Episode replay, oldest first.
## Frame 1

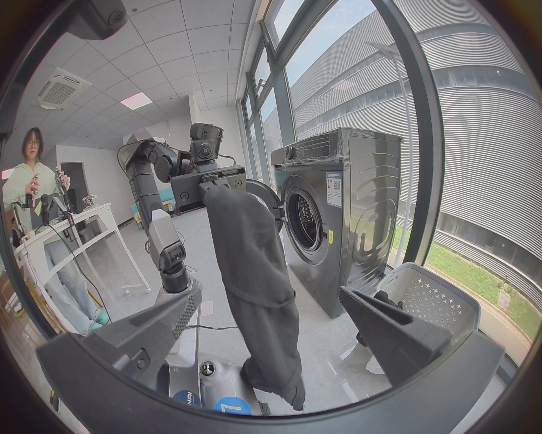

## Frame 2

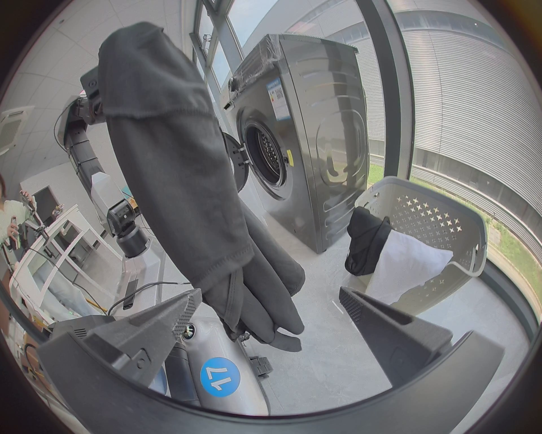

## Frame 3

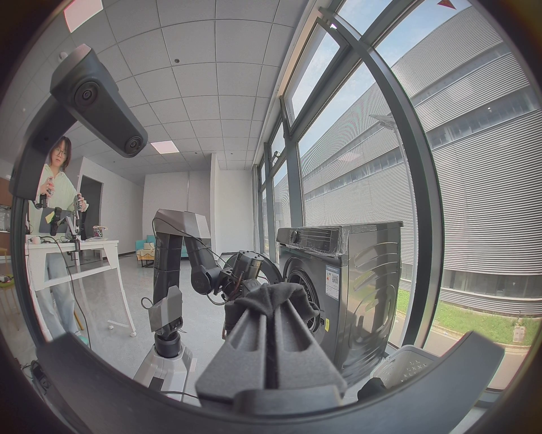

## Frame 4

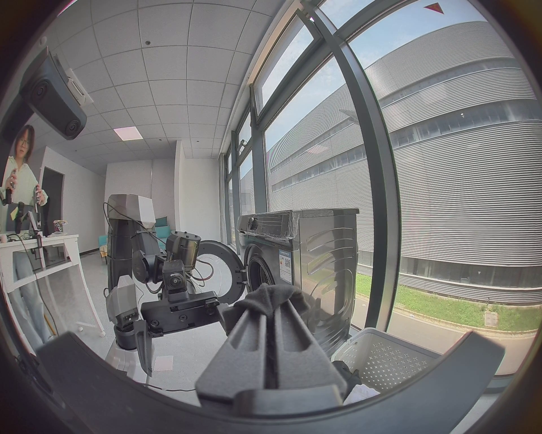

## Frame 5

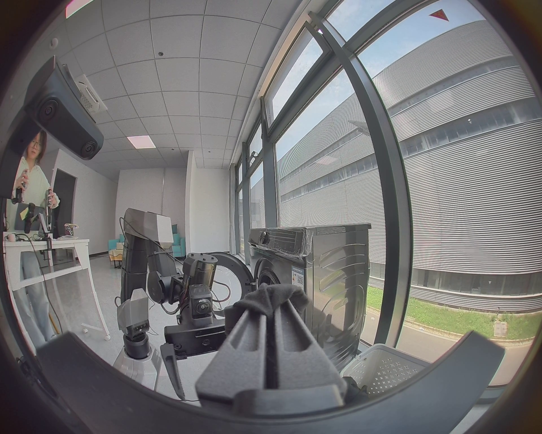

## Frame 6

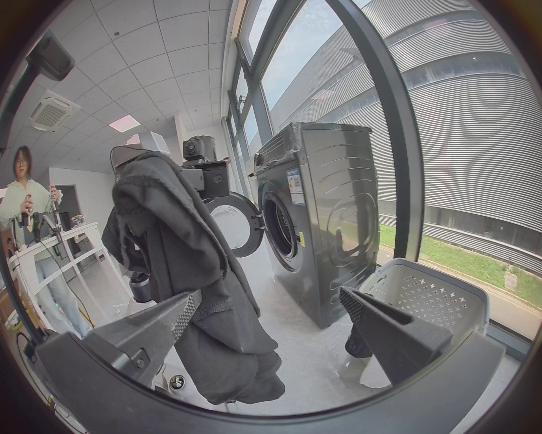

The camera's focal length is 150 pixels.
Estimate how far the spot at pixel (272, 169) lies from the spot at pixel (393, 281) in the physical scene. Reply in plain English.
roughly 67 cm
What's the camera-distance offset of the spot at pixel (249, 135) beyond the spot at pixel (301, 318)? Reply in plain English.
It's 225 cm farther away.
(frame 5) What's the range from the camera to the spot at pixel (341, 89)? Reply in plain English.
Around 87 cm.
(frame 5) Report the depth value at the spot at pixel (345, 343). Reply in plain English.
Its depth is about 54 cm.
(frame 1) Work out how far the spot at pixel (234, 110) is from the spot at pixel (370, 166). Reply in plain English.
My estimate is 547 cm.
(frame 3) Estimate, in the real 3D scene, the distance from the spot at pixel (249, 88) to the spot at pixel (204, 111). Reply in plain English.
Close to 102 cm.
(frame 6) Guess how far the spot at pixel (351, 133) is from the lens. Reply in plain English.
It's roughly 46 cm from the lens.
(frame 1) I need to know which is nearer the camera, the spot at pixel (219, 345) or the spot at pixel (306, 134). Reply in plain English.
The spot at pixel (219, 345), by the look of it.
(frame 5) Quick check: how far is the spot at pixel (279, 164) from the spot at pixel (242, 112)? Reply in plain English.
approx 169 cm
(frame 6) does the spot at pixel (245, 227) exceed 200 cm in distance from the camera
no
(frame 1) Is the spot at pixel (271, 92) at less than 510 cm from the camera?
yes
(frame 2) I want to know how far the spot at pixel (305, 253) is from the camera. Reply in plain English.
Approximately 77 cm.
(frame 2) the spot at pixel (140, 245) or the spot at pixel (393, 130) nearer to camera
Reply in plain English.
Pretty sure it's the spot at pixel (140, 245).
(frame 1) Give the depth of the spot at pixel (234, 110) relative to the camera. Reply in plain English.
About 430 cm.
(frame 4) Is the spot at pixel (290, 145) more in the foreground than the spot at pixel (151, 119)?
yes
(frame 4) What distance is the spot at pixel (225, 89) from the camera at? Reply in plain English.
Looks like 206 cm.
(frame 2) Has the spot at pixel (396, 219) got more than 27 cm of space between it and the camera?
yes
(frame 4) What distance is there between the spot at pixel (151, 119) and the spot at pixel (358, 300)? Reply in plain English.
I get 448 cm.
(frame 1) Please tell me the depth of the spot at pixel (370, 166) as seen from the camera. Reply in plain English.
It's roughly 44 cm from the lens.
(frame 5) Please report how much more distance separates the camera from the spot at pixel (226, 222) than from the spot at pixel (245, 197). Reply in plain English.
Around 139 cm, I think.
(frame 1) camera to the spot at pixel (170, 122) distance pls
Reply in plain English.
387 cm.
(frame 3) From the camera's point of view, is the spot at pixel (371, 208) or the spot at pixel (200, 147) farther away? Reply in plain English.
The spot at pixel (200, 147) is farther.
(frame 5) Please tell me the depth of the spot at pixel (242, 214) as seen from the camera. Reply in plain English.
Depth: 443 cm.
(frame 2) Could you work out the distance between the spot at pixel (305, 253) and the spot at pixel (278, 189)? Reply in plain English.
37 cm or so.
